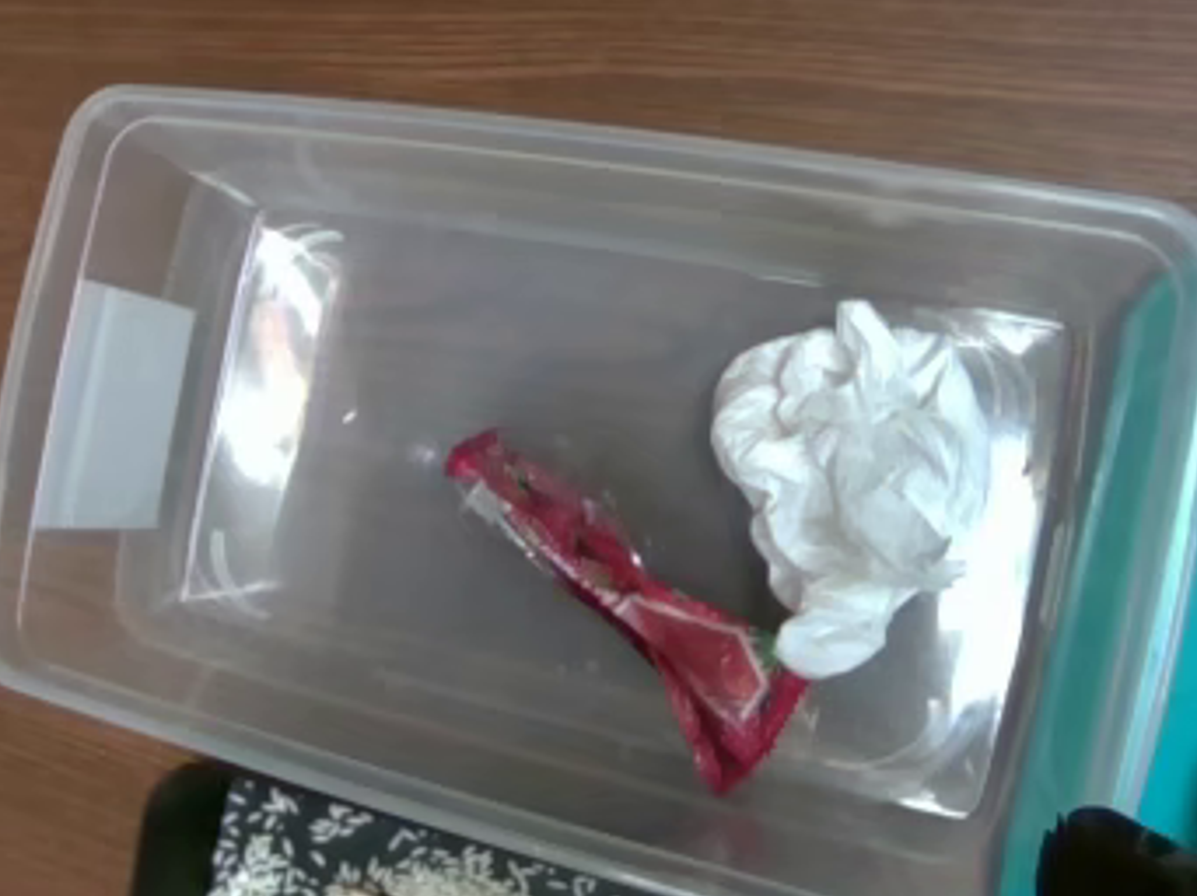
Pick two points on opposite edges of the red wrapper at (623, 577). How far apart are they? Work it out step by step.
Actual size ≈ 12.1 cm
Edge pixels: (520, 456), (769, 749)
Size in the image = √((769 − 520)² + (749 − 456)²) = 385 px
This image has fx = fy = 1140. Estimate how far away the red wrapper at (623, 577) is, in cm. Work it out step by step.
Distance = focal length × actual size ÷ size in the image = 1140 × 12.1 ÷ 385 = 35.8 cm
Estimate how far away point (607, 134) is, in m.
0.296
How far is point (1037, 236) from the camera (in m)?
0.272
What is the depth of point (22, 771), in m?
0.466
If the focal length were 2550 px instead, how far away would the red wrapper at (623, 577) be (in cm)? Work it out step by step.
Distance = focal length × actual size ÷ size in the image = 2550 × 12.1 ÷ 385 = 80.1 cm
